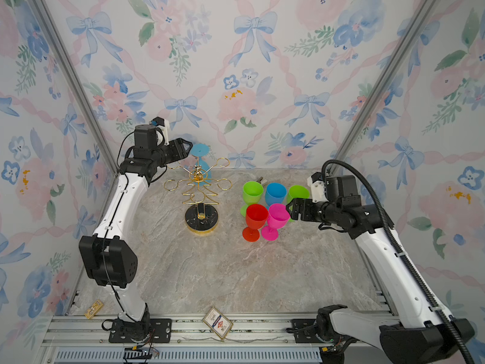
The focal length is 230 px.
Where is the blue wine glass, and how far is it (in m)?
(275, 193), 0.930 m
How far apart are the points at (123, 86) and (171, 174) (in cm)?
46.8
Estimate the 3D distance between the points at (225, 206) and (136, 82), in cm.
65.0
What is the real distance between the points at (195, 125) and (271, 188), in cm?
45.9
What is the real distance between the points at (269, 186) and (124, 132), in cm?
72.3
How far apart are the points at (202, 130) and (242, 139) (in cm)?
20.4
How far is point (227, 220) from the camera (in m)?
1.038
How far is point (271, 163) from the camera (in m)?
1.244
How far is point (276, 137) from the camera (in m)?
1.119
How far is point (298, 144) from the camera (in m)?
1.147
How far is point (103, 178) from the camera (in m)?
1.166
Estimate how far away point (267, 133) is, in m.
1.096
